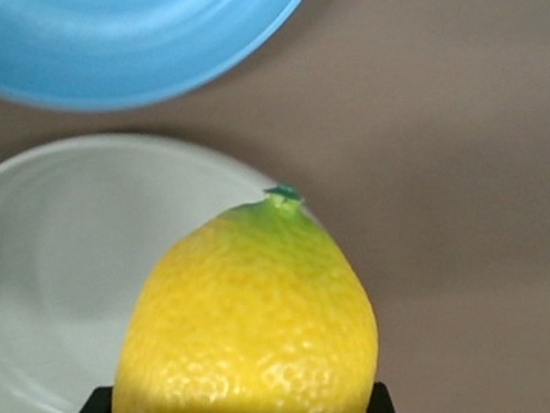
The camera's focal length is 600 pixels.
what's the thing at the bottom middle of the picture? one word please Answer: lemon
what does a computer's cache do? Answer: it keeps recently or often used data close at hand so the computer can get to it faster.
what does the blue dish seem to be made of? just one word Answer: plastic
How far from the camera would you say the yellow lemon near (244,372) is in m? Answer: approx. 0.124 m
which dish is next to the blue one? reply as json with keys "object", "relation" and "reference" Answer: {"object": "white dish", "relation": "next to", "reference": "blue dish"}
